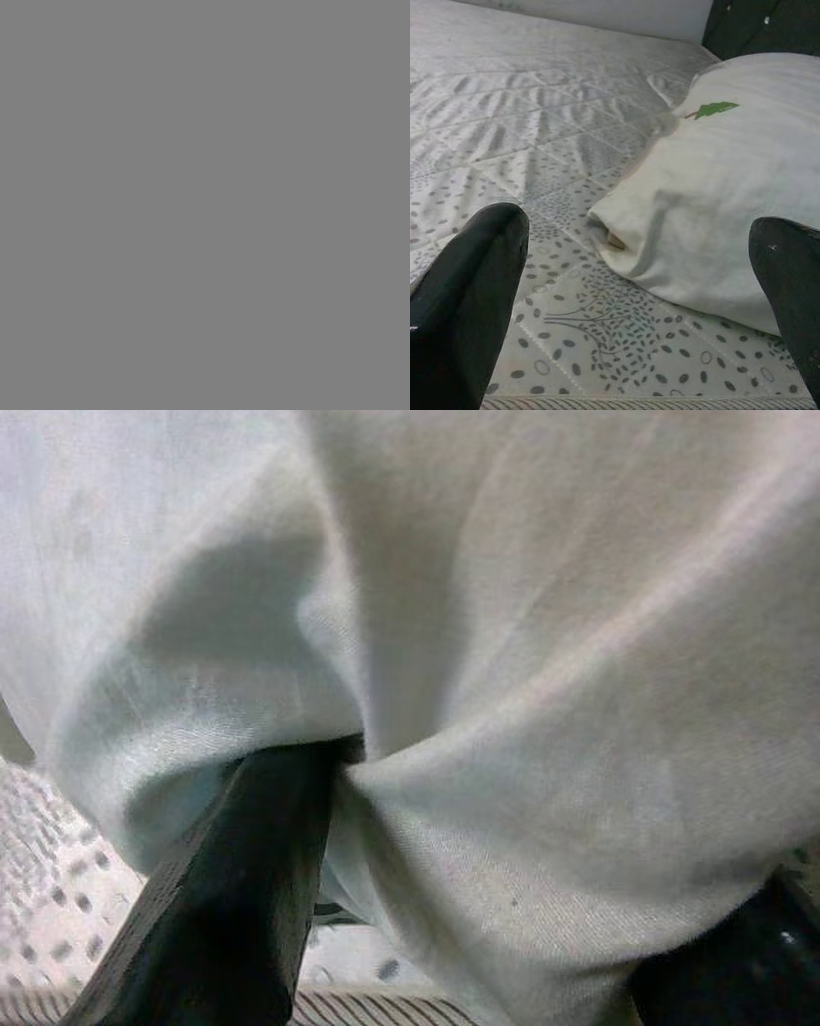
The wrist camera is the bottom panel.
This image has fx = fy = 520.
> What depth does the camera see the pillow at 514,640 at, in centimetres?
6.0 cm
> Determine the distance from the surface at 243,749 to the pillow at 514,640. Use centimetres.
4.2 cm
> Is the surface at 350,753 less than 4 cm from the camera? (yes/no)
no
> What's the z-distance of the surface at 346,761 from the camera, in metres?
0.081 m
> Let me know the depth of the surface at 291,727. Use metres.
0.076 m
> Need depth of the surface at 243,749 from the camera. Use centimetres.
7.6 cm
